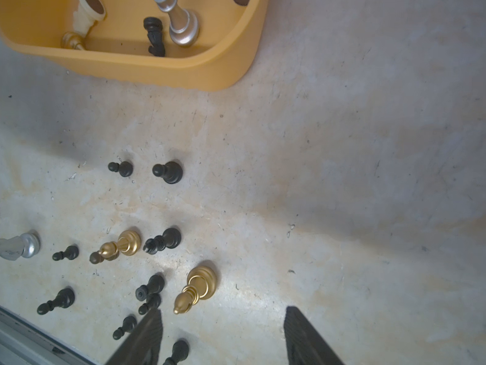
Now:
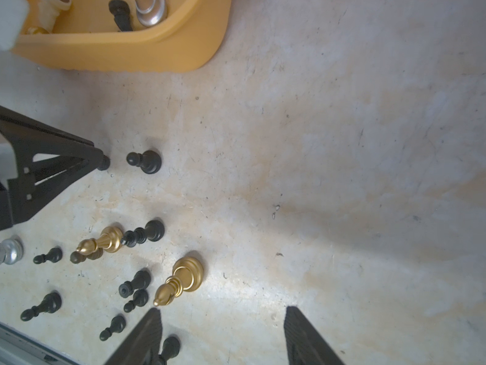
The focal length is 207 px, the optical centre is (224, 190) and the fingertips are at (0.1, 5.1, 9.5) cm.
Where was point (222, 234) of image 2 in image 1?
[237, 247]
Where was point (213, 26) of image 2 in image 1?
[244, 56]
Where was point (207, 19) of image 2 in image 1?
[239, 51]
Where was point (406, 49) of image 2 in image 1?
[425, 90]
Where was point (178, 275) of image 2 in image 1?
[194, 284]
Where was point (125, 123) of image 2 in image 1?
[150, 133]
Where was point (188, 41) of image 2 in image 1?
[220, 68]
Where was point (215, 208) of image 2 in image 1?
[232, 222]
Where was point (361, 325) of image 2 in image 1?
[366, 344]
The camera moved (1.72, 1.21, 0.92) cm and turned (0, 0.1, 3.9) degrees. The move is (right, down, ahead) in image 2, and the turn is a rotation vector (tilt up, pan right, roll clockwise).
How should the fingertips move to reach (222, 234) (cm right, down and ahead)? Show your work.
In image 1: (237, 247)
Lens distortion: small
Without the rotation = (237, 247) rotated by (0, -0.1, -3.9) degrees = (240, 246)
Shift in x = 240 - 222 = 18 px
Pixels from centre = 240 - 224 = 16 px
Depth = (focal length * move right - pixels from centre * move ahead) / shift = (207 * 1.72 - 16 * 0.92) / 18 = (356.04 - 14.72) / 18 = 341.32 / 18 = 19.0 cm
Right of the camera: about -0.1 cm
Down from the camera: about 3.8 cm
Offset = (right, down, depth) - fingertips = (-0.1, 3.8, 19.0) - (0.1, 5.1, 9.5) = (-0.2, -1.3, 9.5) cm
Would the fingertips close on that exact spot? no
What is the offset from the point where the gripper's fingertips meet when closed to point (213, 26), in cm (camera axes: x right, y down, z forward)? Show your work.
In image 1: (244, 56)
Lens distortion: small, but non-square pixels can throw off triangulation
Depth: about 14.6 cm
Right of the camera: about -0.8 cm
Down from the camera: about -10.8 cm
Offset = (right, down, depth) - fingertips = (-0.8, -10.8, 14.6) - (0.1, 5.1, 9.5) = (-0.9, -15.9, 5.1) cm
Would the fingertips close on that exact spot? no
